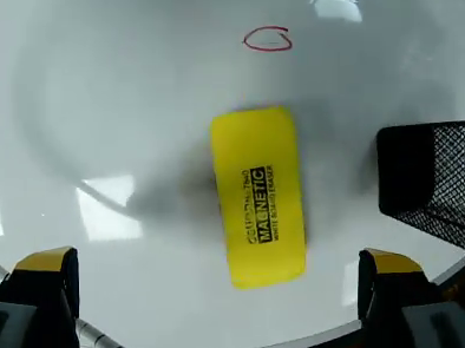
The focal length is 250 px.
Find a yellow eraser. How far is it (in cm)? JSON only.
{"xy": [255, 157], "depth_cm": 14.0}
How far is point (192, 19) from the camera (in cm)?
16.3
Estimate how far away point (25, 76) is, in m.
0.16
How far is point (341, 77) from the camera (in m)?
0.17
